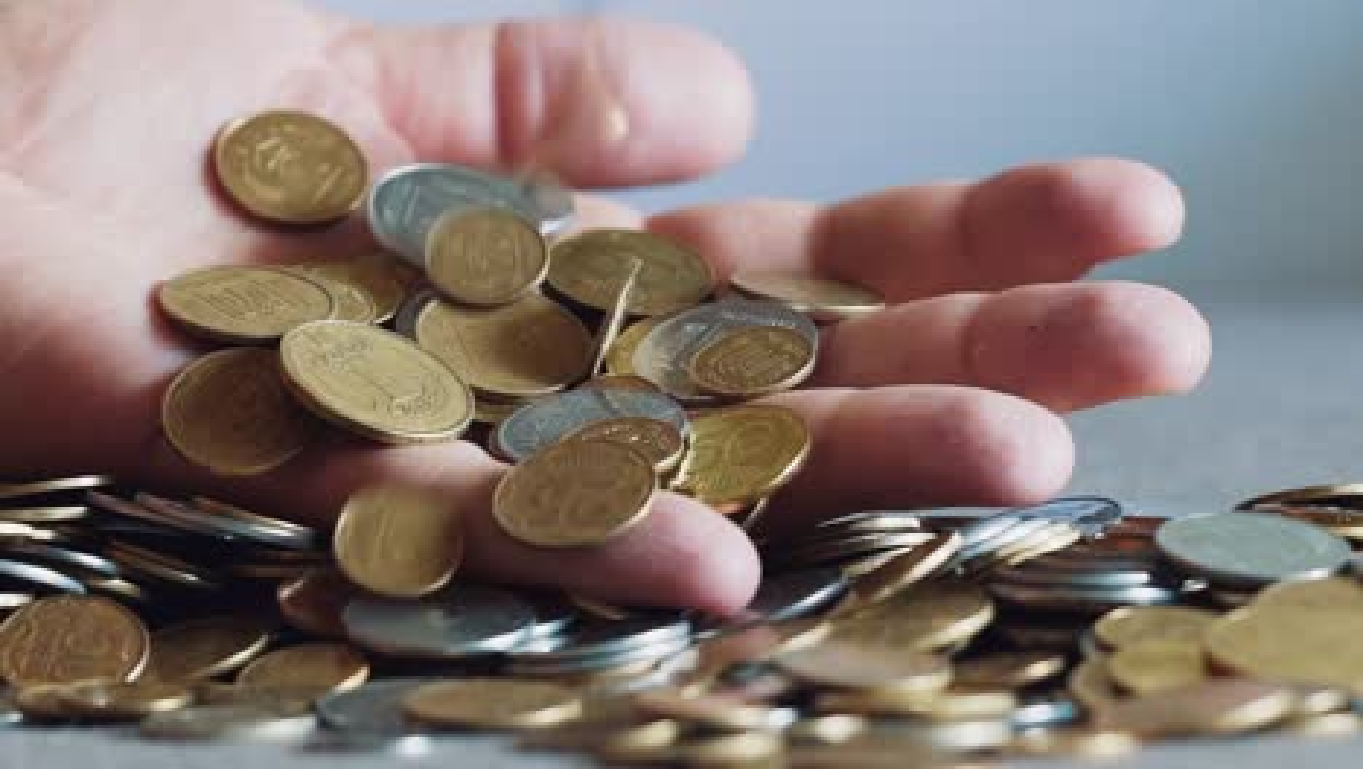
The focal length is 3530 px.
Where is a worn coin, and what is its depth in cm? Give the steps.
Position in the image: (374, 383)
Endpoints: (281, 348), (470, 417)
Size in the image = √((470 − 281)² + (417 − 348)²) = 201 px
Actual size ≈ 2.5 cm
Distance = focal length × actual size ÷ size in the image = 3530 × 2.5 ÷ 201 = 43.9 cm
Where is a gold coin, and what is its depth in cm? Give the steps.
Position in the image: (1201, 709)
Endpoints: (1096, 720), (1294, 700)
Size in the image = √((1294 − 1096)² + (720 − 700)²) = 199 px
Actual size ≈ 2.1 cm
Distance = focal length × actual size ÷ size in the image = 3530 × 2.1 ÷ 199 = 37.3 cm
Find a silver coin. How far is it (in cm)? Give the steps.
Position in the image: (452, 190)
Endpoints: (368, 208), (569, 196)
Size in the image = √((569 − 368)² + (208 − 196)²) = 201 px
Actual size ≈ 2.9 cm
Distance = focal length × actual size ÷ size in the image = 3530 × 2.9 ÷ 201 = 50.9 cm
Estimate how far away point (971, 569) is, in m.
0.42
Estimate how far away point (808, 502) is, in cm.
43.5
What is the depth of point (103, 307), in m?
0.46
